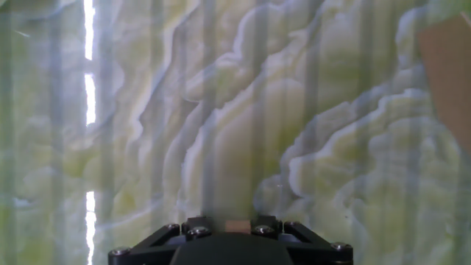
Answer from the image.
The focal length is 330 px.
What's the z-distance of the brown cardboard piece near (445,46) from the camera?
Approximately 0.227m
